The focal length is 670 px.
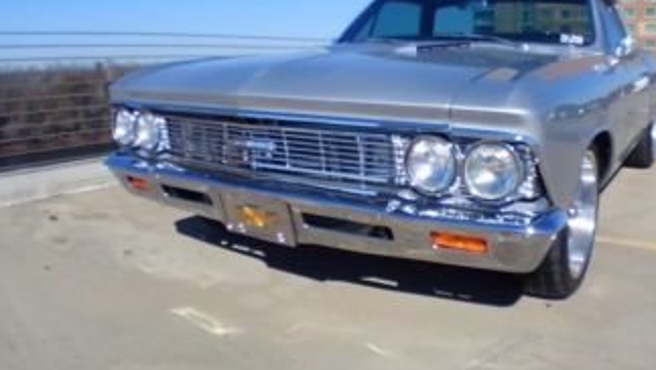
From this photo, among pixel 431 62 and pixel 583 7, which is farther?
pixel 583 7

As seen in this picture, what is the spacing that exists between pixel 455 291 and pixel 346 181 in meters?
0.96

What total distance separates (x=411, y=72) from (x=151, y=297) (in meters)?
1.76

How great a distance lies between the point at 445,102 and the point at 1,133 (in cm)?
606

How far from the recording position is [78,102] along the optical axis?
302 inches

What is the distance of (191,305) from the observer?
3411mm

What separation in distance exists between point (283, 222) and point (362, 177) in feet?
1.36

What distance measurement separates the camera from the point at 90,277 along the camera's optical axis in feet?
12.8

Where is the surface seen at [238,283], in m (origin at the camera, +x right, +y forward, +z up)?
(-0.45, 3.65, -0.51)

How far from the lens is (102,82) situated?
25.7 feet

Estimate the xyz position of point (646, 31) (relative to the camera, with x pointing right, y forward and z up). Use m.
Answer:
(23.24, 45.62, 11.12)

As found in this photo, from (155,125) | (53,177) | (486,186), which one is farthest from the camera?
(53,177)

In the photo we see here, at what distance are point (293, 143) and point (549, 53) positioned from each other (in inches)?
58.2

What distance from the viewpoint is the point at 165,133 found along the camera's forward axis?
11.8ft

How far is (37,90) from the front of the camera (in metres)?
7.43

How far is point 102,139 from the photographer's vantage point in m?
7.93

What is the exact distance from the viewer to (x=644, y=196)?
17.4ft

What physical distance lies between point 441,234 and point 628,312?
1.23 m

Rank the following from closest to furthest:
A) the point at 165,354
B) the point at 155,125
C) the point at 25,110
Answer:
the point at 165,354 < the point at 155,125 < the point at 25,110

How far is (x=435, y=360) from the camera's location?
2715mm

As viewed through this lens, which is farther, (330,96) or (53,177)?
(53,177)

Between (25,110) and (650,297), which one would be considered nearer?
(650,297)

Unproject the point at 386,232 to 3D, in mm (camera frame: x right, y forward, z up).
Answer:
(238, 2635, -186)
